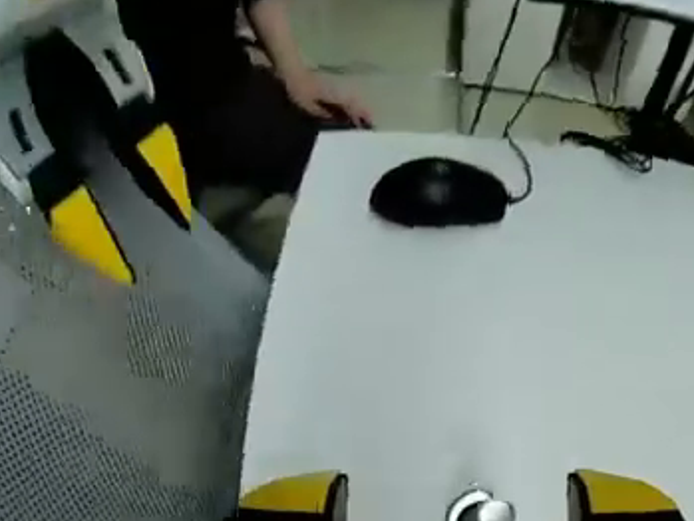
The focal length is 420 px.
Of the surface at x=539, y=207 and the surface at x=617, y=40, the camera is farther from the surface at x=617, y=40.
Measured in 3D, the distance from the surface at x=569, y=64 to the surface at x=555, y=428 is 2366 mm.
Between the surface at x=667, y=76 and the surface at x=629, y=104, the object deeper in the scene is the surface at x=629, y=104.
